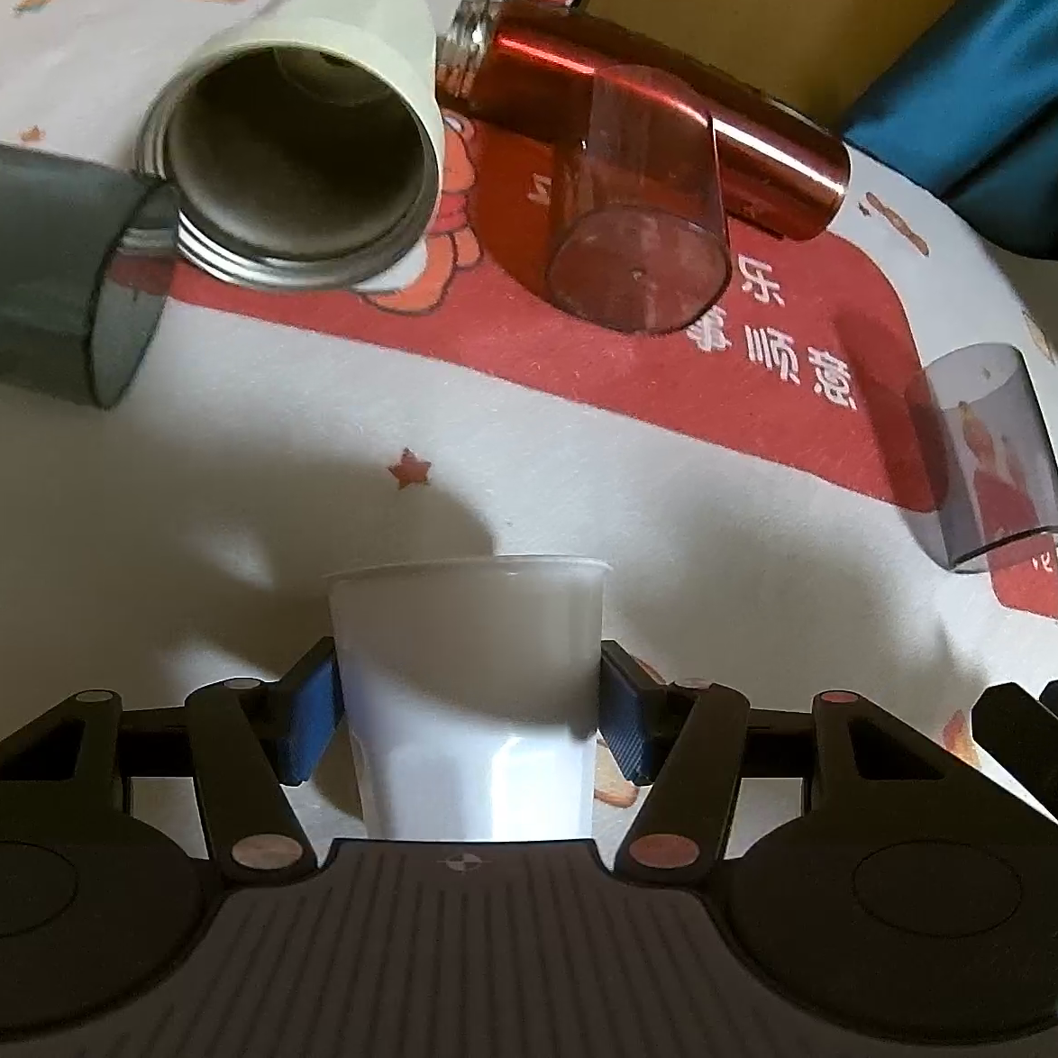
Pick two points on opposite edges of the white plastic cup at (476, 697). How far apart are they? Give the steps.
True span ≈ 5.1 cm
Edge pixels: (343, 697), (597, 697)
Span in pixels = 597 − 343 = 254 px
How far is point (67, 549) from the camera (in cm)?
15.9
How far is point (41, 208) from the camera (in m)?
0.13
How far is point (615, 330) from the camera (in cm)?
24.3
